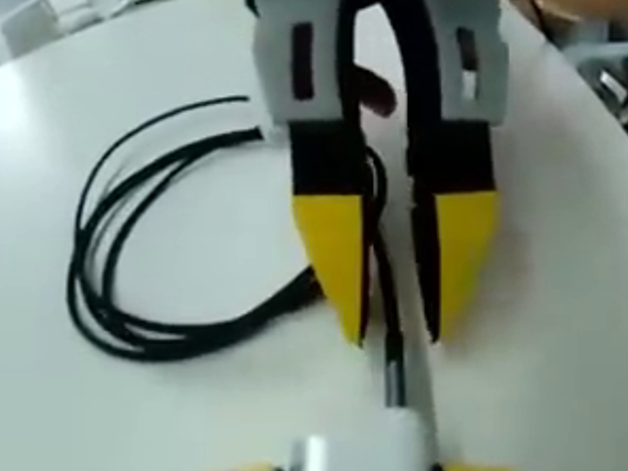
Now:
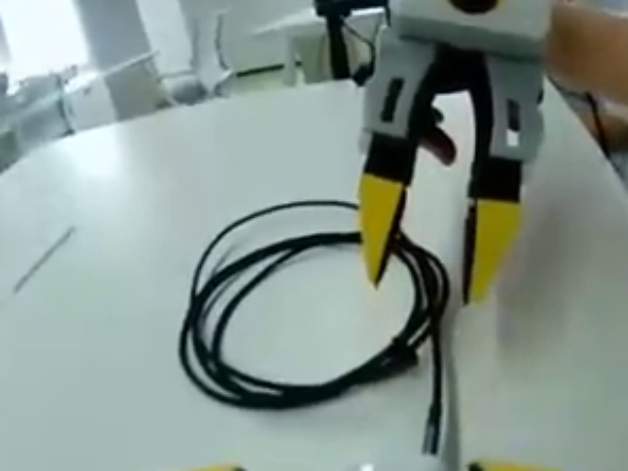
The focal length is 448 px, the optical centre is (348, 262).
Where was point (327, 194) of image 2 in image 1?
[224, 91]
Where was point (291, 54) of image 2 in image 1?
out of view
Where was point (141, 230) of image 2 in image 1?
[27, 168]
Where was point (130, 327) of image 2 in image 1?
[18, 281]
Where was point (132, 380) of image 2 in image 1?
[23, 345]
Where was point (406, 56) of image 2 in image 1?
moved
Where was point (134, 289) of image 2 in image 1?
[21, 236]
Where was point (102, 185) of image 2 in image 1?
out of view
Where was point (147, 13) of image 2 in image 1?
out of view
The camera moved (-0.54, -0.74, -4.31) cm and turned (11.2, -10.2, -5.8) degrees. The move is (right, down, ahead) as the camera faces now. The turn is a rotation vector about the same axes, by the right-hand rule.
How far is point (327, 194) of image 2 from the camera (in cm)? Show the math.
In image 1: (224, 91)
Lens distortion: too large to triangulate
Depth by eye ≈ 37.1 cm
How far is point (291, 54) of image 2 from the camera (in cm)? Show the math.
In image 1: out of view, so can't triangulate
Depth by eye ≈ 212.8 cm
